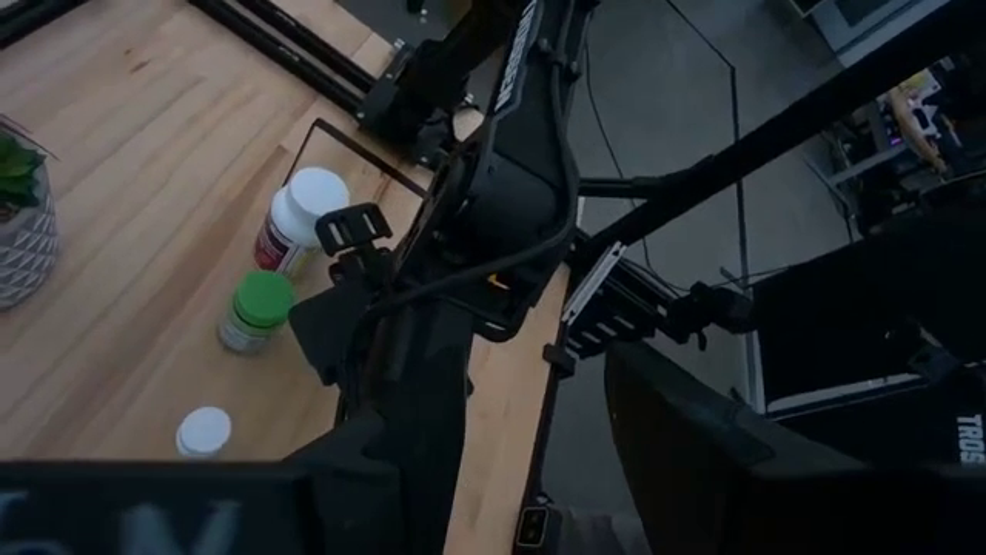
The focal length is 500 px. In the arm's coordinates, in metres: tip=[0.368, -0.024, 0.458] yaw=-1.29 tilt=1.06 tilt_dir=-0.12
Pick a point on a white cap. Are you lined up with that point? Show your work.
White cap: pixel (207, 426)
Where the gripper would land if it went straight down: (203, 546)
Error right in the image ≈ -0.035 m
Error up in the image ≈ 0.070 m
Image right, in the arm's axes = (cos(yaw), sin(yaw)) = (cos(-1.29), sin(-1.29)) = (0.277, -0.961)
Image up, in the arm's axes = (-sin(yaw), cos(yaw)) = (0.961, 0.277)
Move = error right × image right + error up × image up = -0.035 × (0.277, -0.961) + 0.070 × (0.961, 0.277) = (0.058, 0.053) m
Goal = tip + move = (0.368, -0.024) + (0.058, 0.053) = (0.426, 0.029) m
Distance to move = √(0.058² + 0.053²) = 0.079 m
Lined up (within 0.02 m)? 0.079 ≥ 0.02, so no
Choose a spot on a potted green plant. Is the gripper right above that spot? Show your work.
Potted green plant: pixel (28, 233)
Where the gripper would land if it went straight down: (203, 546)
Error right in the image ≈ -0.188 m
Error up in the image ≈ 0.184 m
Image right, in the arm's axes = (cos(yaw), sin(yaw)) = (cos(-1.29), sin(-1.29)) = (0.277, -0.961)
Image up, in the arm's axes = (-sin(yaw), cos(yaw)) = (0.961, 0.277)
Move = error right × image right + error up × image up = -0.188 × (0.277, -0.961) + 0.184 × (0.961, 0.277) = (0.125, 0.232) m
Goal = tip + move = (0.368, -0.024) + (0.125, 0.232) = (0.493, 0.208) m
Distance to move = √(0.125² + 0.232²) = 0.264 m
Lined up (within 0.02 m)? 0.264 ≥ 0.02, so no
